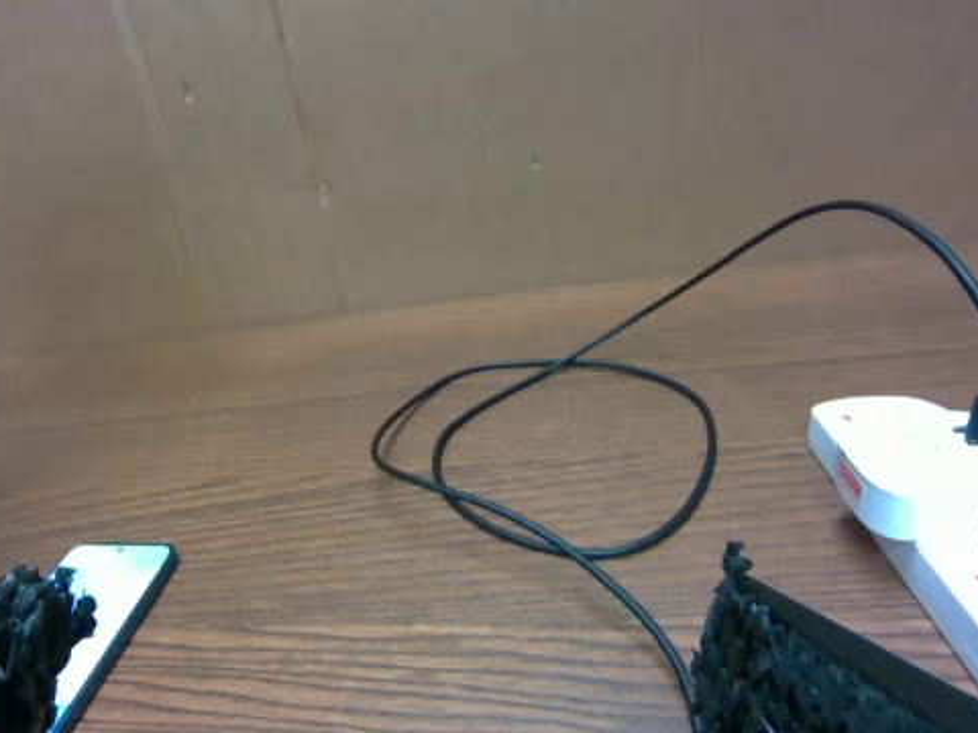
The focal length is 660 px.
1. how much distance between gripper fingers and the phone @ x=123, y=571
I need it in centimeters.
Approx. 32.7 centimeters.
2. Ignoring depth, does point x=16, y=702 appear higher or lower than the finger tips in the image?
Lower.
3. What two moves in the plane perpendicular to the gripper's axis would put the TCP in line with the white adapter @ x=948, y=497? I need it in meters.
Right by 0.216 meters and down by 0.083 meters.
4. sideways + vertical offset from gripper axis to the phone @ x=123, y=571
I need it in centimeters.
Left by 15.3 centimeters and down by 19.0 centimeters.
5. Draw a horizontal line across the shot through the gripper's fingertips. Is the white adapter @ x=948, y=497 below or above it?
Above.
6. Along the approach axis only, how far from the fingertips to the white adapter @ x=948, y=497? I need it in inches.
Approx. 5.5 inches.
